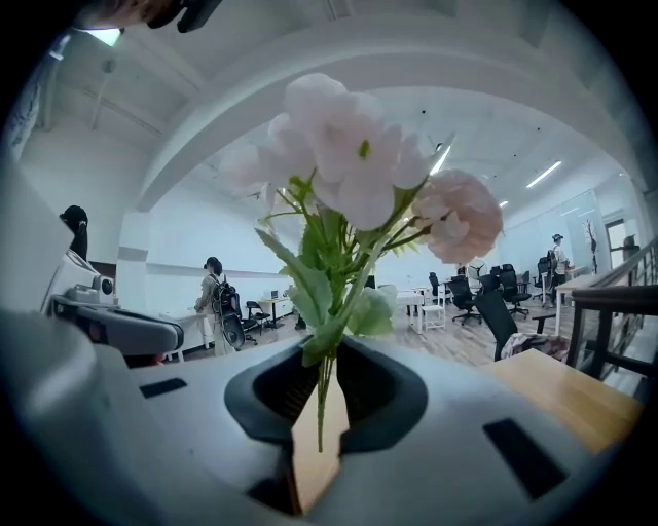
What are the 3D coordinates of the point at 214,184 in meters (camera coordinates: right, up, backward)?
(-2.112, 1.385, -2.284)

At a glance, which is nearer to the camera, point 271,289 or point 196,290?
point 196,290

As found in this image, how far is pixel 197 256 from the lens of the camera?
210.6cm

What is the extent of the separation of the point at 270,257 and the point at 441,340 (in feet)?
13.488

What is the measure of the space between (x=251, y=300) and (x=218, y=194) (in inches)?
92.75

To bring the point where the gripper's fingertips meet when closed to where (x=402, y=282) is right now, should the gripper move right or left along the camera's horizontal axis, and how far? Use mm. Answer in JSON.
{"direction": "right", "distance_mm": 2396}

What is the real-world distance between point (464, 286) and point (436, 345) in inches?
65.89

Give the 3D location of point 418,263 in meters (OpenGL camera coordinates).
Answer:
(2.909, -0.115, -4.669)

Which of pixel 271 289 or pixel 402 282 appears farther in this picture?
pixel 402 282

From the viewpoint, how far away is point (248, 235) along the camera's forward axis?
3.246m

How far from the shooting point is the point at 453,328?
2200 mm

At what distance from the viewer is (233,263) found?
2.859m

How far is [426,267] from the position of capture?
4571 mm

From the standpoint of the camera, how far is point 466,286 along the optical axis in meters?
2.633

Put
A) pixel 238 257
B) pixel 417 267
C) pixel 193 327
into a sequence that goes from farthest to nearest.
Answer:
pixel 417 267 → pixel 238 257 → pixel 193 327

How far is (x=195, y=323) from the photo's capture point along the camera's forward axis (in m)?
1.936

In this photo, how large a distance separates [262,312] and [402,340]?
2.905m

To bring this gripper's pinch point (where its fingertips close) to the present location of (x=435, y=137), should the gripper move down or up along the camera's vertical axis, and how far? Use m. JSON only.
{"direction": "up", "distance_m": 2.246}

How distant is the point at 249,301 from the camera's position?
3.050 metres

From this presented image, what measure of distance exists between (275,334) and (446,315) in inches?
152.66

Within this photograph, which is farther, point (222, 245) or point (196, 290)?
point (222, 245)

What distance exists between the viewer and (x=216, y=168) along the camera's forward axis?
201.9cm

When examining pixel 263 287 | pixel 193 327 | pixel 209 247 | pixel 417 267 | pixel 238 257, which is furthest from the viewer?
pixel 417 267

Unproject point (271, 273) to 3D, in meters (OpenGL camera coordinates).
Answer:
(-1.568, -0.373, -4.035)

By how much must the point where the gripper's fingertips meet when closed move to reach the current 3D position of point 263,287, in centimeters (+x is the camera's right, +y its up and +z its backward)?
(-166.9, -63.5, -361.2)

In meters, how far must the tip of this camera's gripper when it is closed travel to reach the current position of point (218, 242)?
3.189

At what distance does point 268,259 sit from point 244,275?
2.979 ft
